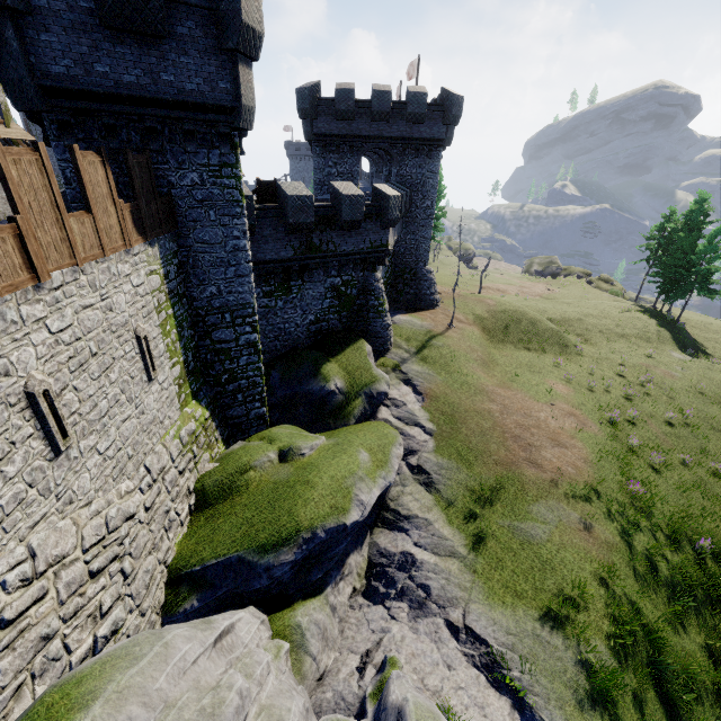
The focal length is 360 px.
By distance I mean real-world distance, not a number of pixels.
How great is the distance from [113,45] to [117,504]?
11.3 metres

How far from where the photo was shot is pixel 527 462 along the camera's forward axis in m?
16.3

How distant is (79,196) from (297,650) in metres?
13.8

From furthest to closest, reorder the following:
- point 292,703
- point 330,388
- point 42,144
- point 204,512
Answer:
point 330,388
point 204,512
point 292,703
point 42,144

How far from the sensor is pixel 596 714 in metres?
8.47

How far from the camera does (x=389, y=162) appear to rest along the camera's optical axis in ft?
114

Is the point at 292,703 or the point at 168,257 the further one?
the point at 168,257

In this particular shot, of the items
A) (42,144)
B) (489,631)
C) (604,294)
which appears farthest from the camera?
(604,294)

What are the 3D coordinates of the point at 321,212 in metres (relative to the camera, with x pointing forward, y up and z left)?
(19.02, 7.81, 2.05)

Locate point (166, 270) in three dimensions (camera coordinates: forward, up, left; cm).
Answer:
(1117, 278, 602)

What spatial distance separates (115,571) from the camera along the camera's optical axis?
26.6ft

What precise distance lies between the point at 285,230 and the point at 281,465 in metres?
11.5

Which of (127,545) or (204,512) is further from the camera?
(204,512)

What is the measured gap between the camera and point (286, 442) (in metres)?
14.7

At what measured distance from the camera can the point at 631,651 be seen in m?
10.1

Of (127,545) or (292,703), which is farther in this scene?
(127,545)

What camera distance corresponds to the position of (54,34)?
8430 millimetres

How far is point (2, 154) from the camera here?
571cm

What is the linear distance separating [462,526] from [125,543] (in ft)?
36.6

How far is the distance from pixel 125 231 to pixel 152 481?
21.9 ft

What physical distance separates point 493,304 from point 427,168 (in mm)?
13093

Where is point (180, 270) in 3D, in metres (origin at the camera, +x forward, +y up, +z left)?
(12.18, 3.03, 6.07)

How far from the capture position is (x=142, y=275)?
9852 mm
